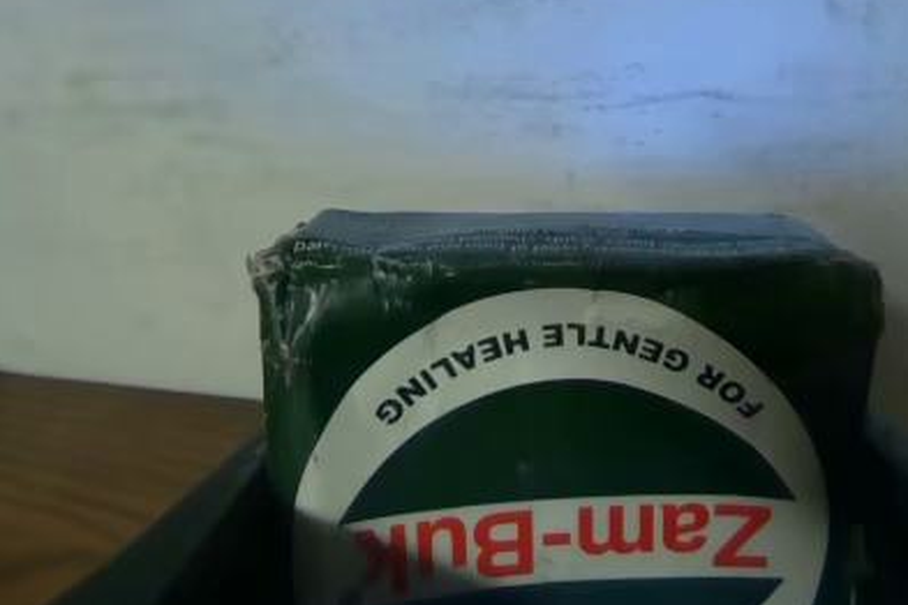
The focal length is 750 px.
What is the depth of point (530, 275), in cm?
6.9
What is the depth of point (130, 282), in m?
0.254
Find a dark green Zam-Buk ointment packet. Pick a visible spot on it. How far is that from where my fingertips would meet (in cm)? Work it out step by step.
Where the fingertips would meet: pixel (543, 473), depth ~ 9.5 cm
Dark green Zam-Buk ointment packet: pixel (564, 384), depth ~ 6.9 cm
Forward = object depth - fingertip depth = 6.9 - 9.5 = -2.6 cm
Right of the fingertips ~ 0.2 cm
Down from the fingertips ~ -1.8 cm
Straight-line distance = sqrt(forward**2 + right**2 + down**2) = sqrt((-2.6)**2 + 0.2**2 + (-1.8)**2) = 3.2 cm
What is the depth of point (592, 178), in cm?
17.5
